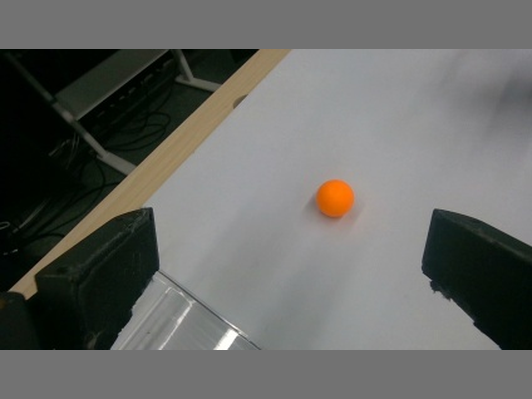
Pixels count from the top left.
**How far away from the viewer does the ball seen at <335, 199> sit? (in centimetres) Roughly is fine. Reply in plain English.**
The depth of the ball seen at <335, 199> is 28 cm.

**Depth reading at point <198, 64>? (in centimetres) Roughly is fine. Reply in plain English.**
The estimated depth of point <198, 64> from the camera is 207 cm.

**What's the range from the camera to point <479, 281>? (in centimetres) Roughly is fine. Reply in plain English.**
Measured from the camera, point <479, 281> is 7 cm away.

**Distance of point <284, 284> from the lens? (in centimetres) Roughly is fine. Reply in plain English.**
From the lens, point <284, 284> is about 28 cm away.

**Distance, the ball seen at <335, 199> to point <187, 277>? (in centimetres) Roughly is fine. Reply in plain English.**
As the crow flies, the ball seen at <335, 199> to point <187, 277> is 19 cm.

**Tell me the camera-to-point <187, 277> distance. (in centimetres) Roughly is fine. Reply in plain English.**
Along the camera's viewing axis, point <187, 277> is 31 cm out.

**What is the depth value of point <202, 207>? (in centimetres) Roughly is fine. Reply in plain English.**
In camera coordinates, point <202, 207> has a depth of 36 cm.

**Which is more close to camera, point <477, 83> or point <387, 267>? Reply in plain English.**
Of point <477, 83> and point <387, 267>, the lower depth value goes to point <387, 267>.

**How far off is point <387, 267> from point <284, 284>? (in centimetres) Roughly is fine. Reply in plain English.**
The segment joining point <284, 284> and point <387, 267> has a length of 10 cm.

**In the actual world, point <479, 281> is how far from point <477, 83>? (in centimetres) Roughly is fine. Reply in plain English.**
The 3D distance between point <479, 281> and point <477, 83> comes to 43 cm.

